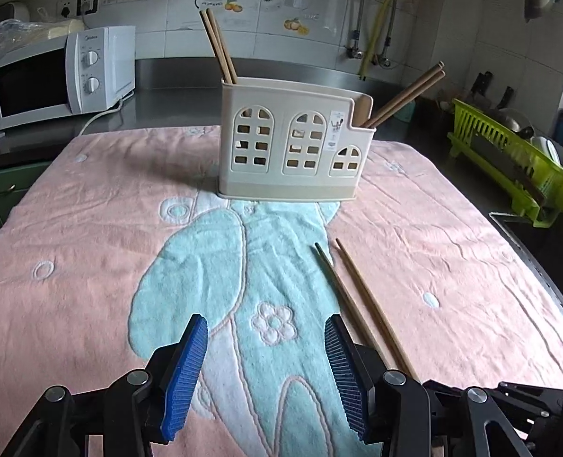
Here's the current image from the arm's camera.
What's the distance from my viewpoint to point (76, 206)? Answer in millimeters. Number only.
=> 304
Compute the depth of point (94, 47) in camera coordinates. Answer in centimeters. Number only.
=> 51.5
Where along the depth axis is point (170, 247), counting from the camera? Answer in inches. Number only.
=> 10.8
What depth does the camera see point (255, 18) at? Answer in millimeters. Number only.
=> 862
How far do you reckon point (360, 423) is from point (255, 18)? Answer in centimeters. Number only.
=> 115.3
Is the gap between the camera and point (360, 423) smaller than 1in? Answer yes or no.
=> no
